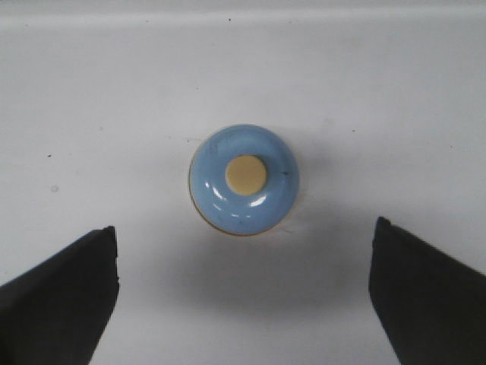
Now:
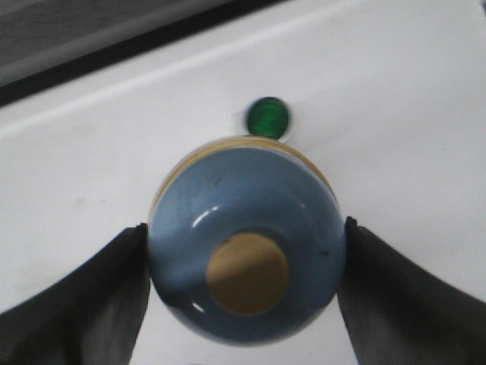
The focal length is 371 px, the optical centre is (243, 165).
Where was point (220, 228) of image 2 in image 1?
moved
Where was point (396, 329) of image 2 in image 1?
on the gripper
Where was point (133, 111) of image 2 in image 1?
[395, 42]
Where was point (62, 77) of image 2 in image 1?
out of view
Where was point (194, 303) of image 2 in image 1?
moved
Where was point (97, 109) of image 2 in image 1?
[357, 27]
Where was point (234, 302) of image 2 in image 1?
moved
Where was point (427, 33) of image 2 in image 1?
out of view
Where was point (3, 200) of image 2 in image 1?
[230, 90]
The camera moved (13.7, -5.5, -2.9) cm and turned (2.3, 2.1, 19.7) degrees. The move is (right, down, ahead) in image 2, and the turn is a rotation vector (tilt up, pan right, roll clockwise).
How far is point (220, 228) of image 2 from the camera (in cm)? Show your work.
In image 1: it moved, so can't triangulate
Depth by eye ≈ 9.0 cm
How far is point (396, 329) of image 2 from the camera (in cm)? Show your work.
In image 1: it moves with the camera, so can't triangulate
Depth by eye ≈ 8.2 cm
